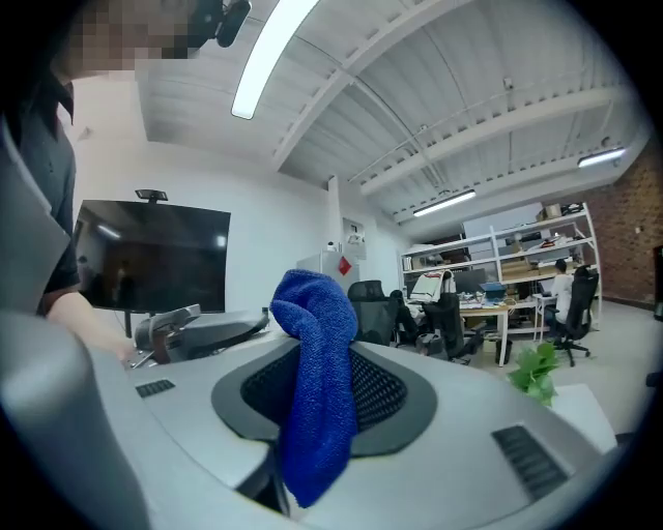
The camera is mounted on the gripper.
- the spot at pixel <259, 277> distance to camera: 1579 mm
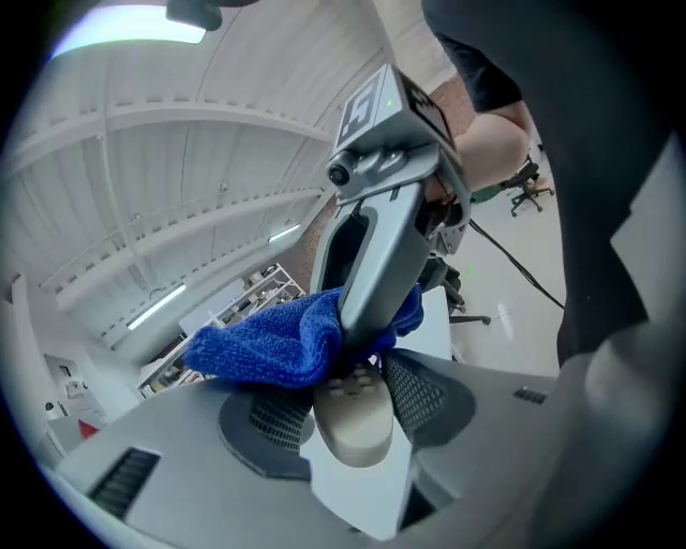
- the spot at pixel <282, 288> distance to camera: 3720 mm
